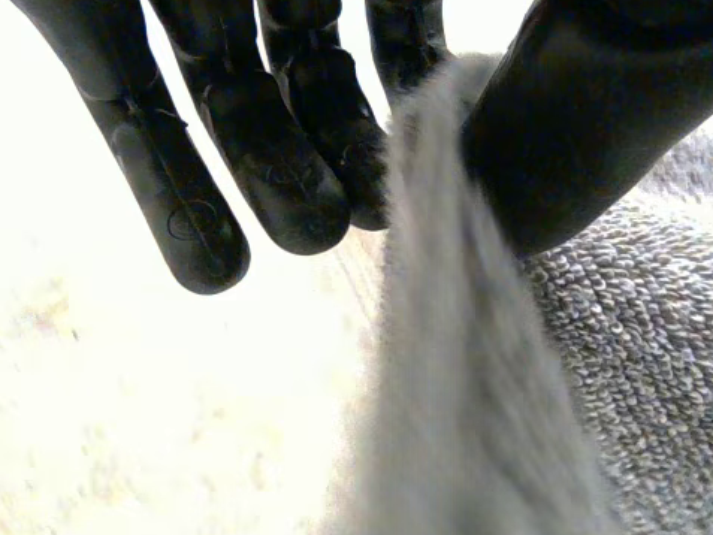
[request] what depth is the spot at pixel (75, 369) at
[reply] About 498 mm from the camera.
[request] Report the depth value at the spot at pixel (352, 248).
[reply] It's 594 mm away.
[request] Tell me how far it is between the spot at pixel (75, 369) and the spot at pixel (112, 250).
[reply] Around 107 mm, point to point.
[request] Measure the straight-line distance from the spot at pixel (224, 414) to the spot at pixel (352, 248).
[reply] I get 200 mm.
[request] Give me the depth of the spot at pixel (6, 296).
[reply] Depth: 493 mm.
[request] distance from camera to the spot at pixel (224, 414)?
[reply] Close to 528 mm.
